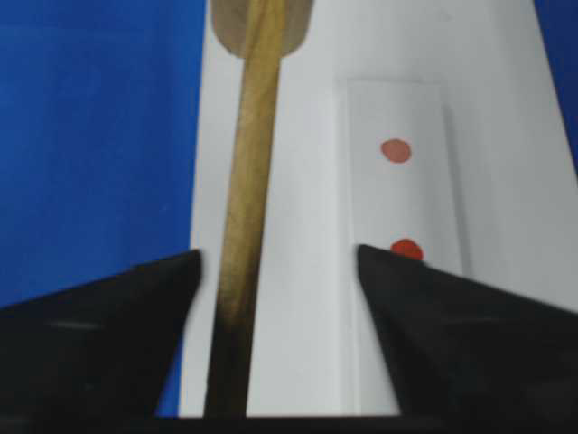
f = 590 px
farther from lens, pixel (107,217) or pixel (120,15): pixel (120,15)
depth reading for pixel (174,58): 35.5 cm
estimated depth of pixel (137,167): 32.6 cm
